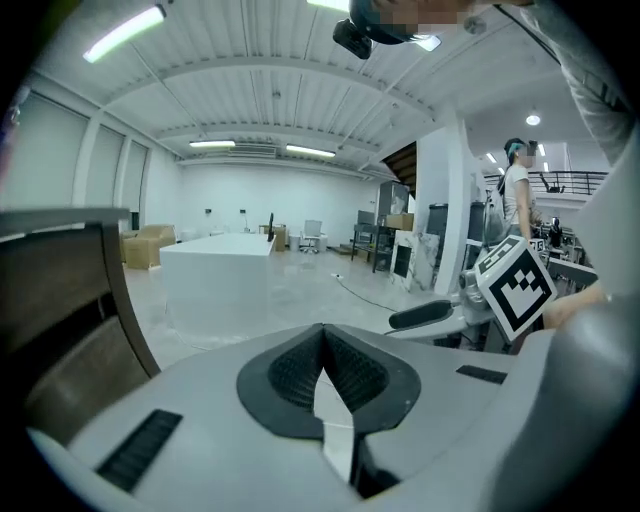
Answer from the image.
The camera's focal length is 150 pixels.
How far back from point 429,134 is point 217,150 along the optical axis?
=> With point 429,134 set to zero depth, point 217,150 sits at 1.31 m.
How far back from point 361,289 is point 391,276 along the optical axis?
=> With point 361,289 set to zero depth, point 391,276 sits at 0.34 m.
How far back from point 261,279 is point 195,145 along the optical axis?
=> With point 261,279 set to zero depth, point 195,145 sits at 1.73 m.
